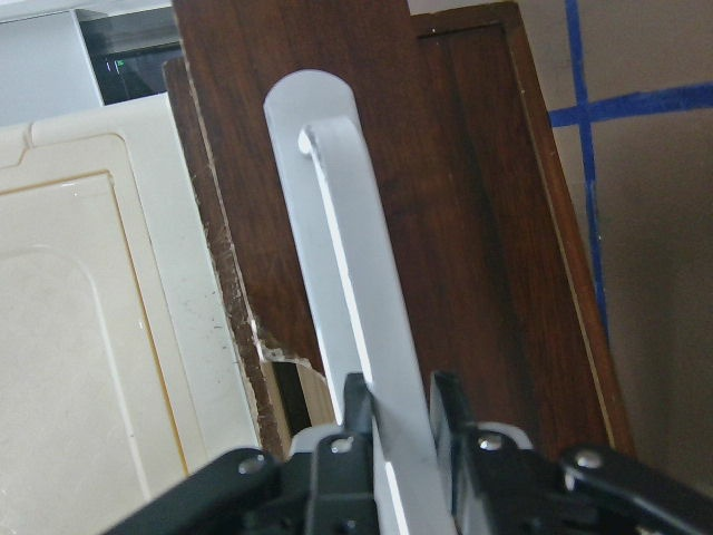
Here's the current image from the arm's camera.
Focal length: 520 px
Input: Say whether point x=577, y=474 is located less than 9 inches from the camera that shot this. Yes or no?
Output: yes
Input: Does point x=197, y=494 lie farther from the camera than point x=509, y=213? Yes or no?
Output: no
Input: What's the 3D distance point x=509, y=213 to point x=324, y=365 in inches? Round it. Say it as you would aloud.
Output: seven inches
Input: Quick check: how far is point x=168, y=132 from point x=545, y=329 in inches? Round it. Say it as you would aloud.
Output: nine inches
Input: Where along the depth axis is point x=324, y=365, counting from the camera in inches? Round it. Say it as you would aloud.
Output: six inches
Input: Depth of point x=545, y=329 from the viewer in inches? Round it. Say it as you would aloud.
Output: twelve inches
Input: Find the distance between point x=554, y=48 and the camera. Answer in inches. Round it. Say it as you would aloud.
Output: eleven inches
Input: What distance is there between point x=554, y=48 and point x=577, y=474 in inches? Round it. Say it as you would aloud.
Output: ten inches
